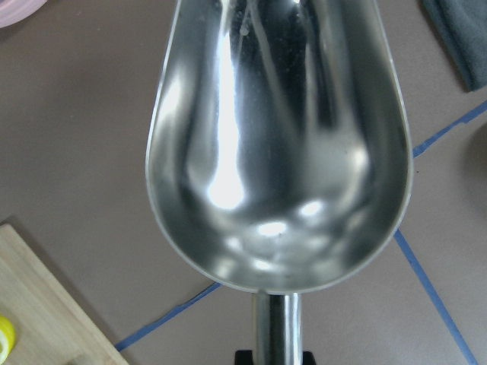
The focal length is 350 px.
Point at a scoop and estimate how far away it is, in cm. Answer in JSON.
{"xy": [279, 165], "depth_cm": 16.4}
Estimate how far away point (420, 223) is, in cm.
41.2
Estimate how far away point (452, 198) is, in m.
0.411
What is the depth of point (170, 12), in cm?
34.9
